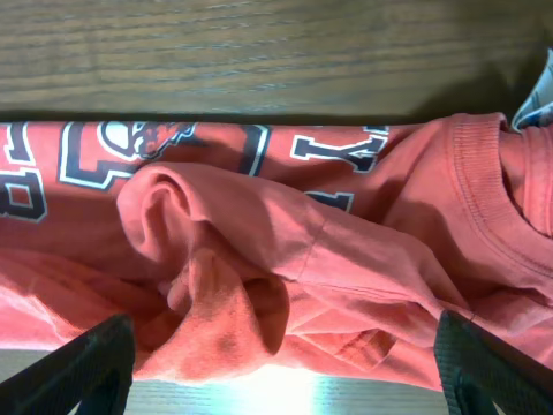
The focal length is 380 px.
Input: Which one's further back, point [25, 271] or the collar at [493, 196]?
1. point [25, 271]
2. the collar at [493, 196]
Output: 1. point [25, 271]
